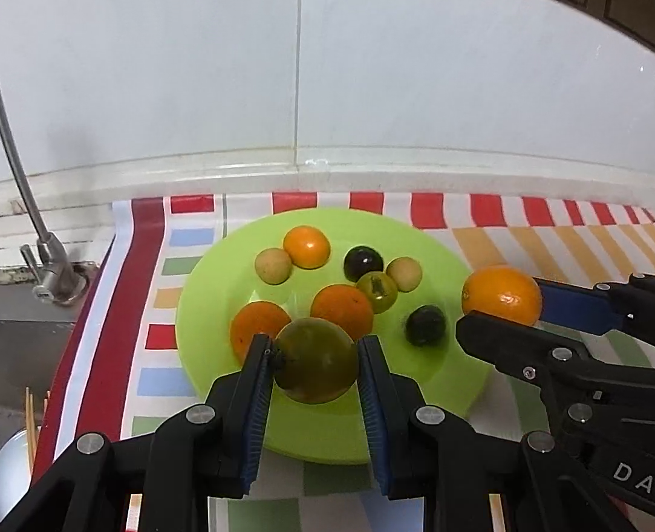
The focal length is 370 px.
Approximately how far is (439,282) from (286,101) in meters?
0.199

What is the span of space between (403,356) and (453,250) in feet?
0.448

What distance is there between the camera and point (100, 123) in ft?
0.898

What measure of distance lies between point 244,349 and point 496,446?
15.9cm

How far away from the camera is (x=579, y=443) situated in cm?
7.1

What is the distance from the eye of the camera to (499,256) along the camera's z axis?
0.330 meters

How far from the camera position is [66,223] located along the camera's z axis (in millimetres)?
313

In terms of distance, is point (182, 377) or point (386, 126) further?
point (386, 126)

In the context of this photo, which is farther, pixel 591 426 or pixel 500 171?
pixel 500 171

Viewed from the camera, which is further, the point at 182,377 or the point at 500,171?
the point at 500,171

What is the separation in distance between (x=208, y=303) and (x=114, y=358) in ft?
0.263

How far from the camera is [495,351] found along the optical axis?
0.124 metres

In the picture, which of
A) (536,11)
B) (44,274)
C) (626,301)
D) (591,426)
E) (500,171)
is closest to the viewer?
(591,426)

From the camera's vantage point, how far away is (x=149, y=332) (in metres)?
0.242

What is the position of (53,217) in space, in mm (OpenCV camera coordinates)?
(-283, -47, 306)

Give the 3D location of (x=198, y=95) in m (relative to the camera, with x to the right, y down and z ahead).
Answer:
(-0.110, -0.145, 0.279)

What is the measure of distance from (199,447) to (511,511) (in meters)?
0.072

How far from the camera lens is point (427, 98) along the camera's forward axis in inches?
12.41

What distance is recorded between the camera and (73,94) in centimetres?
24.7

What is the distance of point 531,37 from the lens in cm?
27.6

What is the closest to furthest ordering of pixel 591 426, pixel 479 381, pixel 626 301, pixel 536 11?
pixel 591 426, pixel 626 301, pixel 479 381, pixel 536 11

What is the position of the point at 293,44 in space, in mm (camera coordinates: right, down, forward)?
(-26, -180, 264)

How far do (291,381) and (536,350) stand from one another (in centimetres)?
8.2
